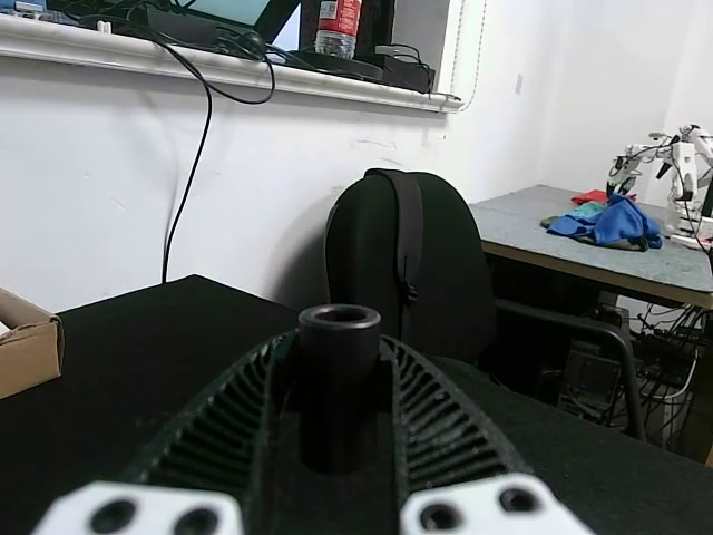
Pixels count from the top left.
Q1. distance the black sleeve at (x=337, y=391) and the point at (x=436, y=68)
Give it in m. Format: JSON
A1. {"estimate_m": 1.315}

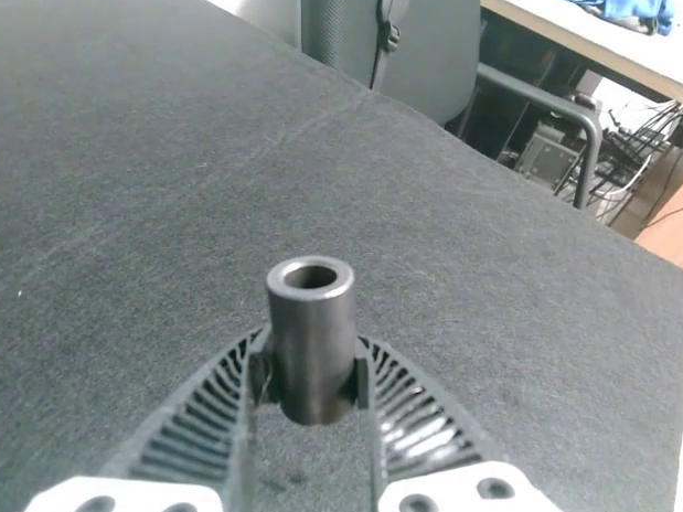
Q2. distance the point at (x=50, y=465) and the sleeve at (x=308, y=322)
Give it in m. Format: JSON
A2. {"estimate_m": 0.148}

